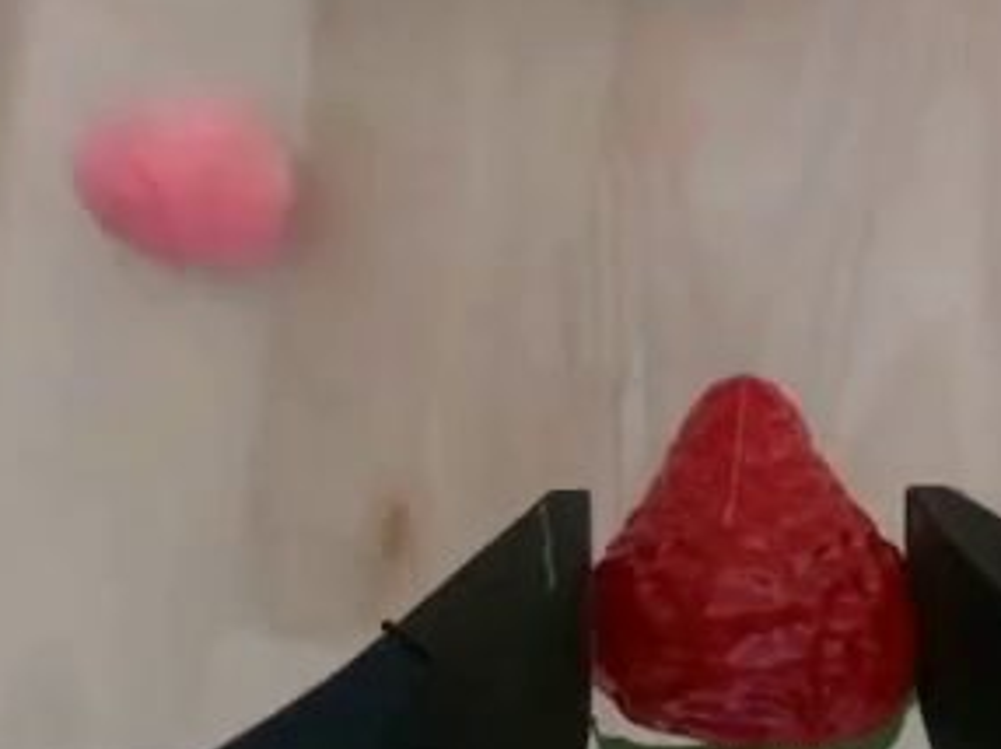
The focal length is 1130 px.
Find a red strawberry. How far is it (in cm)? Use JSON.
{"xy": [754, 614], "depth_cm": 8.9}
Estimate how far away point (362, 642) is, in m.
0.174
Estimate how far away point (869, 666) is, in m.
0.090
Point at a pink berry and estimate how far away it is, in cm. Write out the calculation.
Position in the image: (180, 166)
Edges: (78, 183), (292, 183)
Apparent span = 292 − 78 = 214 px
True span ≈ 2.8 cm
Depth = focal length × true span ÷ apparent span = 1130 × 2.8 ÷ 214 = 14.8 cm
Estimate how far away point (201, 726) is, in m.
0.173
